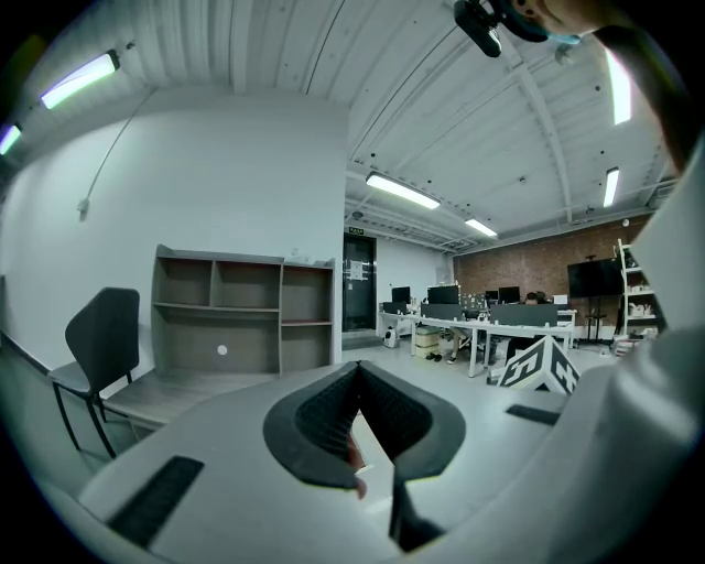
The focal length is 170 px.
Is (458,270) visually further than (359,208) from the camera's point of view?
Yes

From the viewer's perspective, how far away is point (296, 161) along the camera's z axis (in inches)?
35.81

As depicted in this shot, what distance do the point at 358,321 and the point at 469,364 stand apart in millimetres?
2444

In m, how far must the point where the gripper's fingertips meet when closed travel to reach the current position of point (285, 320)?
0.812

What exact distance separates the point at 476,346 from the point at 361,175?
2717mm

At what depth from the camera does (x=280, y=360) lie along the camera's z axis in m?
0.686

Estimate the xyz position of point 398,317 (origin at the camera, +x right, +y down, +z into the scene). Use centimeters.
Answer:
(87.5, 73.8, 322.9)

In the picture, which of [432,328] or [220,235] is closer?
[220,235]

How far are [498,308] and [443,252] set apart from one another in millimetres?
3706

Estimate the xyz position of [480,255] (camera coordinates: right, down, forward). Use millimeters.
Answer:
(3711, -765, 4187)

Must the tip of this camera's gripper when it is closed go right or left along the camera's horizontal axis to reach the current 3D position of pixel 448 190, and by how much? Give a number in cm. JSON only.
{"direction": "right", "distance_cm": 155.5}

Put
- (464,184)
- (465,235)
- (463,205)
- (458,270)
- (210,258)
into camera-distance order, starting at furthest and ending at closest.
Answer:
(458,270)
(465,235)
(463,205)
(464,184)
(210,258)

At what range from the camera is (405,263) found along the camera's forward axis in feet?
14.165

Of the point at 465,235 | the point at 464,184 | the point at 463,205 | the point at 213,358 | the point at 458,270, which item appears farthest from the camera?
the point at 458,270

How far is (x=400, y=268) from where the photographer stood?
167.08 inches

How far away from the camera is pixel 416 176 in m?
2.142

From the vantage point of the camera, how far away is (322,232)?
94.9 centimetres

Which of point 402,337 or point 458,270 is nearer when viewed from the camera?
point 402,337

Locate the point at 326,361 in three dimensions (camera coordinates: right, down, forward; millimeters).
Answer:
(-160, 465, 894)

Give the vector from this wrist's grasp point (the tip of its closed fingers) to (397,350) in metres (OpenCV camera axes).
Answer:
(0.853, 1.360, 3.053)

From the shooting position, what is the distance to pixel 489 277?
12.966ft

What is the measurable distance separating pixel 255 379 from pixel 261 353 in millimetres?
144

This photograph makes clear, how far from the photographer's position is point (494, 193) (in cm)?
218.7

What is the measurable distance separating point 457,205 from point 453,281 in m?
2.948

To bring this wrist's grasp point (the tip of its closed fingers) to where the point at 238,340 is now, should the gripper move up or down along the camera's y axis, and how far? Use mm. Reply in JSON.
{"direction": "down", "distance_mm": 252}

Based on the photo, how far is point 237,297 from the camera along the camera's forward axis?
2.424ft

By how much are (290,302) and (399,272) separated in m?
3.705
